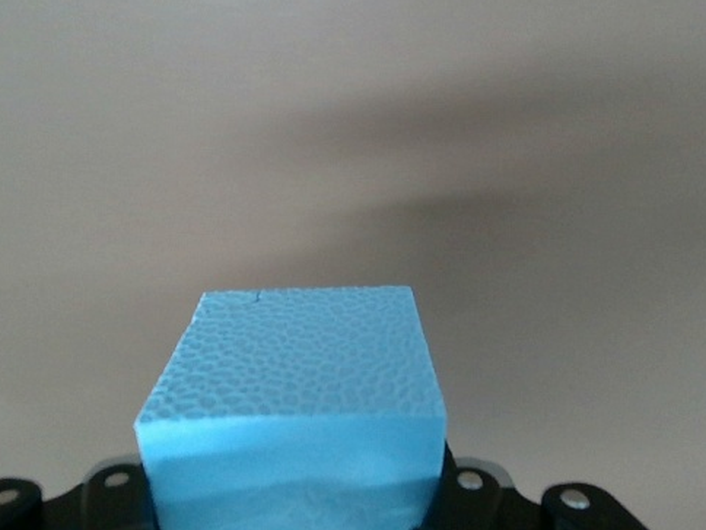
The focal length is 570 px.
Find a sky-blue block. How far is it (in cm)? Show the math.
Location: (292, 419)
Opposite edges: (136, 420), (444, 420)
Size in pixels = 444 - 136 = 308 px
Actual size ~ 5.8 cm
Depth = focal length * actual size / size in pixels = 570 * 5.8 / 308 = 10.7 cm
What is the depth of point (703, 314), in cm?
35.8
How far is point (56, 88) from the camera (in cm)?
31.7
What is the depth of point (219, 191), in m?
0.337
